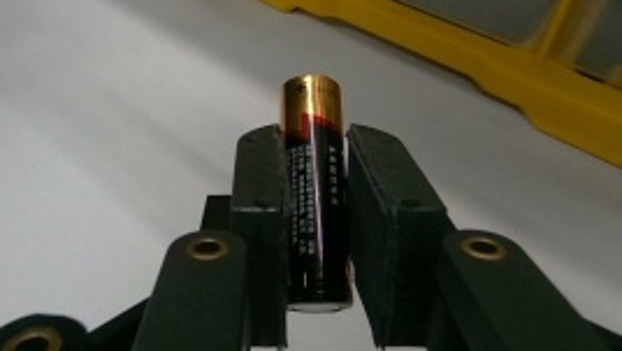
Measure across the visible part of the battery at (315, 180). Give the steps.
Real size: about 4.2 cm
Edges: (311, 75), (320, 309)
Size in pixels = sqrt((320 - 311)^2 + (309 - 75)^2) = 234 px
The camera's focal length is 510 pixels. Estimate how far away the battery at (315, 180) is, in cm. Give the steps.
Depth = focal length * real size / size in pixels = 510 * 4.2 / 234 = 9.2 cm
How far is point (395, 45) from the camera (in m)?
0.26
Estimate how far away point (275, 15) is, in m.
0.28
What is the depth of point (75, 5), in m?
0.31
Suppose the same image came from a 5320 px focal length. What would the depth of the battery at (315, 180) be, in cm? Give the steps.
Depth = focal length * real size / size in pixels = 5320 * 4.2 / 234 = 95.5 cm
